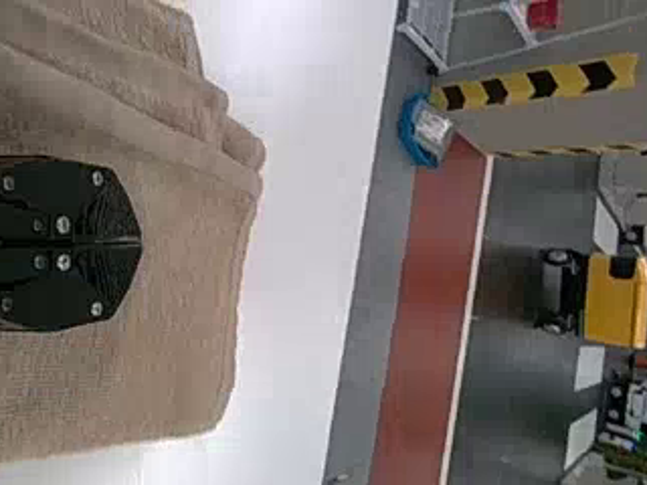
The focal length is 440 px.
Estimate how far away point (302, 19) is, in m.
0.328
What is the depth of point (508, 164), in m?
3.040
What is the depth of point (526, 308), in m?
3.564
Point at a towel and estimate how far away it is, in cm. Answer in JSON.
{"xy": [136, 368], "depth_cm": 23.1}
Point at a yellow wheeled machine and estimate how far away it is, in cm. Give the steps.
Position in the image: (597, 287)
Edges: (591, 340), (600, 254)
Span in pixels = sqrt((600 - 591)^2 + (340 - 254)^2) = 86 px
Actual span ≈ 70.5 cm
Depth = focal length * actual span / span in pixels = 440 * 70.5 / 86 = 360.7 cm
